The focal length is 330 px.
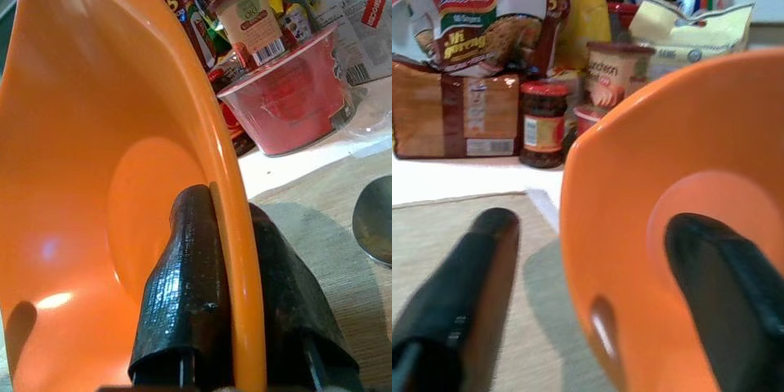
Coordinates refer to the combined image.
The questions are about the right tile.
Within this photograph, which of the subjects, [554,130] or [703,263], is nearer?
[703,263]

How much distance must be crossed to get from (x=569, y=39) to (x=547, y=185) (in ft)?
0.747

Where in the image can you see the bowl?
[714,163]

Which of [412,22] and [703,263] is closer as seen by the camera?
[703,263]

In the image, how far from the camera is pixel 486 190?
38.1 cm

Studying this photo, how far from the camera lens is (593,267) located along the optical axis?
0.566ft

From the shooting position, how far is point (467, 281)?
2.47 inches

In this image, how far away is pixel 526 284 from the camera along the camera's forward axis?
24.7 centimetres

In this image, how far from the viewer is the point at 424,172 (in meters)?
0.406

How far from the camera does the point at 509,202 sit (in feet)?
1.168

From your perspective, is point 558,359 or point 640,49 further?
point 640,49

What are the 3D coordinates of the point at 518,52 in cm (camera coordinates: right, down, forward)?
(-9.2, -19.0, 43.5)

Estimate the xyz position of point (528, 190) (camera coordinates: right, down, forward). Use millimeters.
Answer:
(-70, -6, 388)

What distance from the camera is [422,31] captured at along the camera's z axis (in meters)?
0.400

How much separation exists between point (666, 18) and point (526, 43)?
21.9cm

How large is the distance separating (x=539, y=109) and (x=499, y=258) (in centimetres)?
37.1

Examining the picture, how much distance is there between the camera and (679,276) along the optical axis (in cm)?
9.9

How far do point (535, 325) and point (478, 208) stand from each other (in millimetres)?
166
